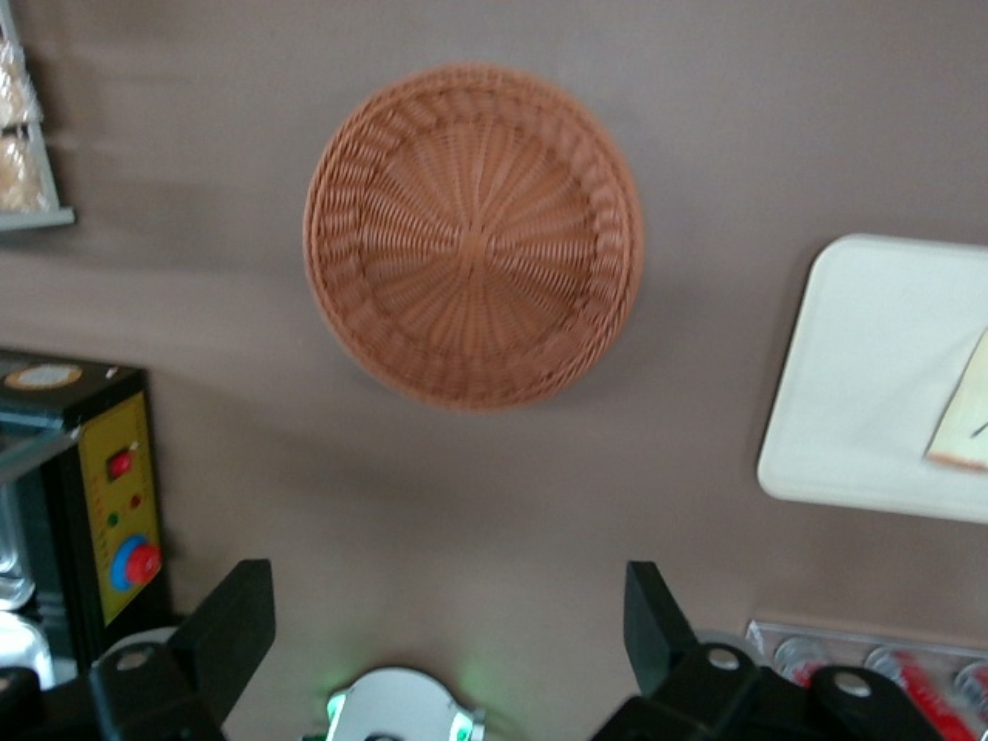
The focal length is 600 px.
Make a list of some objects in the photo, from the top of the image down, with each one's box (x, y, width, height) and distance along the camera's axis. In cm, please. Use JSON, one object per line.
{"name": "round wicker basket", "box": [304, 65, 338, 346], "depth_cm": 55.4}
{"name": "white plastic tray", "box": [758, 235, 230, 287], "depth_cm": 55.7}
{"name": "black and yellow machine", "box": [0, 350, 171, 335], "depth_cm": 58.6}
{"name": "clear plastic container", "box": [746, 621, 242, 120], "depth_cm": 64.7}
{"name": "red soda can", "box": [866, 647, 111, 94], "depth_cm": 65.4}

